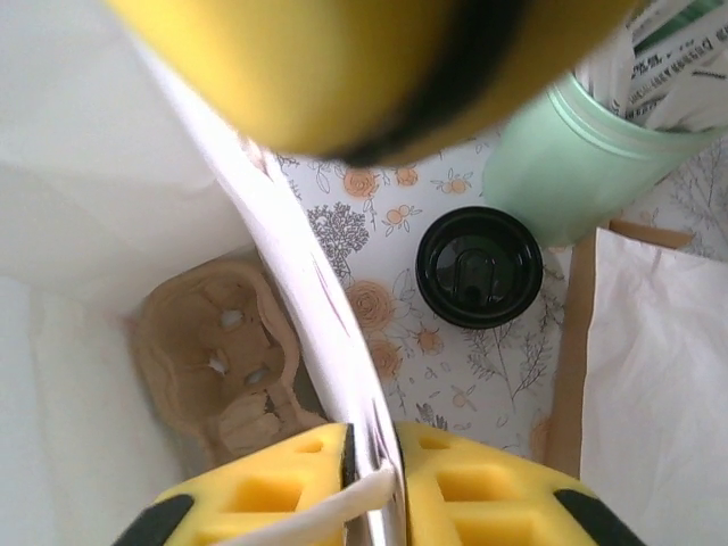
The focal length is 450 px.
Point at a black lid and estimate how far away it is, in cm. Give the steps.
Location: (479, 256)
Edge pixels: (416, 267), (542, 267)
Apparent size = 542 - 416 = 126 px
Physical size ≈ 9.0 cm
Depth = focal length × physical size / apparent size = 450 × 9.0 / 126 = 32.1 cm
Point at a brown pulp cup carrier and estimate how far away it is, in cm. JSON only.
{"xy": [216, 344], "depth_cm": 31.8}
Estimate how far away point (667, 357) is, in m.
0.289
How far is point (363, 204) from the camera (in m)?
0.369
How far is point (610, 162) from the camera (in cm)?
23.8
